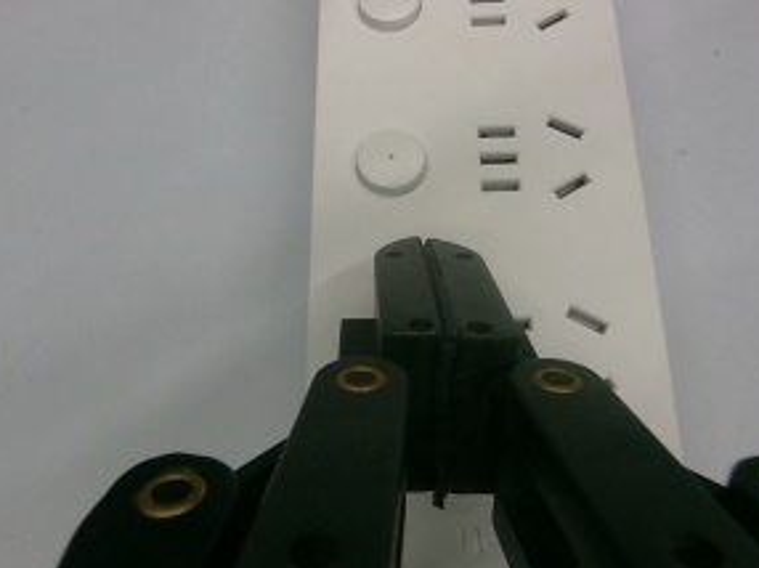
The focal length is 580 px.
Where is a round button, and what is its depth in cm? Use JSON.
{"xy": [394, 160], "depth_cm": 12.4}
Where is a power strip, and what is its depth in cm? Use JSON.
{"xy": [455, 80], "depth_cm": 13.1}
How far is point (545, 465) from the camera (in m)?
0.064
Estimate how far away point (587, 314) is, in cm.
11.3
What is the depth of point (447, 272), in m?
0.096
